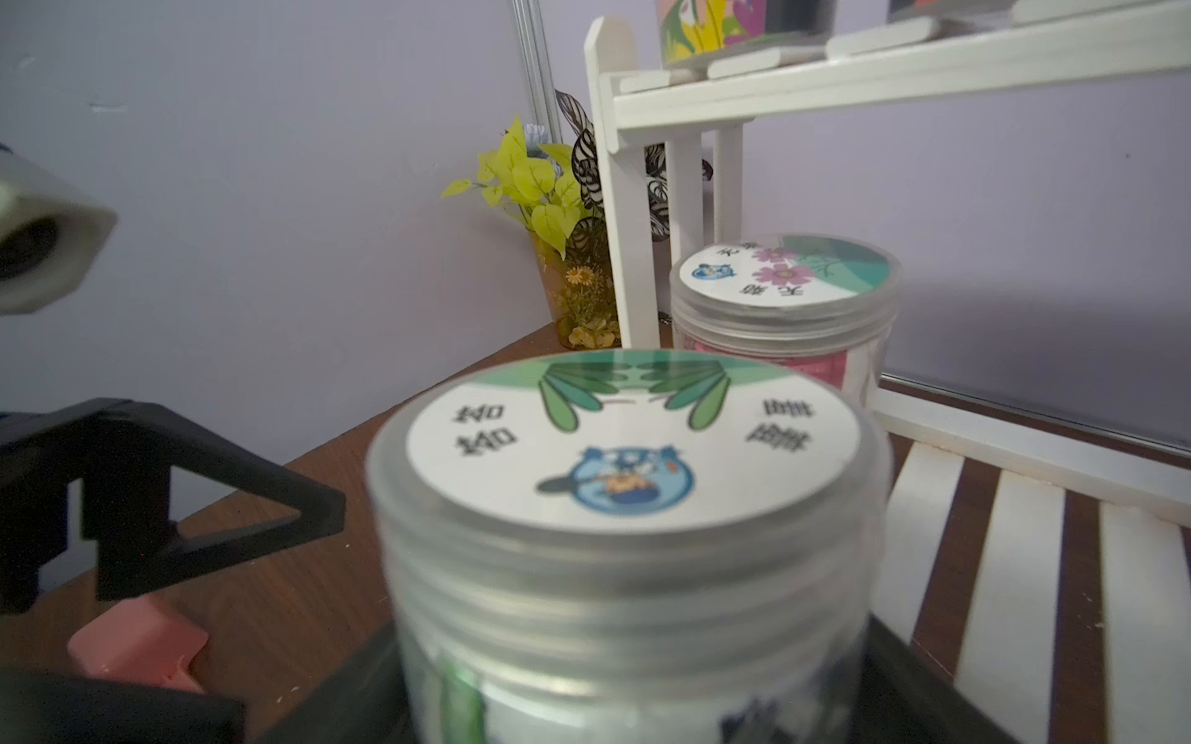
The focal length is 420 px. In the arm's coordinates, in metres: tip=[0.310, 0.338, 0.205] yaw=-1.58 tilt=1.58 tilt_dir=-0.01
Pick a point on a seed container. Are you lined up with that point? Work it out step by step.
Seed container: pixel (632, 443)
Where the gripper would land, going straight down: (639, 616)
Gap right in the image ~ 0.006 m
Gap up in the image ~ -0.008 m (measured in the arm's xy plane; from this camera angle, the point appears above the landing spot)
Image right, in the arm's axes = (cos(yaw), sin(yaw)) = (cos(-1.58), sin(-1.58)) = (-0.009, -1.000)
Image up, in the arm's axes = (-sin(yaw), cos(yaw)) = (1.000, -0.009)
Move = gap right * image right + gap up * image up = 0.006 * (-0.009, -1.000) + (-0.008) * (1.000, -0.009) = (-0.008, -0.006) m
Goal = tip + move = (0.310, 0.338) + (-0.008, -0.006) = (0.302, 0.332) m
Distance to move = sqrt((-0.008)**2 + (-0.006)**2) = 0.010 m
Lined up (within 0.02 m)? 0.010 < 0.02, so yes
